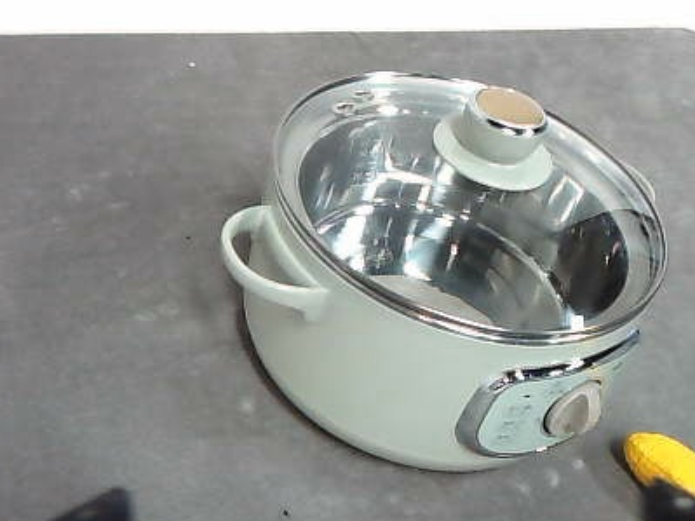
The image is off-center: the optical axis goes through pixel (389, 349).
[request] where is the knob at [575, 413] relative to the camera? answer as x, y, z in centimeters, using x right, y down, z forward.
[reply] (10.1, 3.5, 42.9)
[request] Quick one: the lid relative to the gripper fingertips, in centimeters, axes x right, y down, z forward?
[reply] (12.3, -9.9, 40.8)
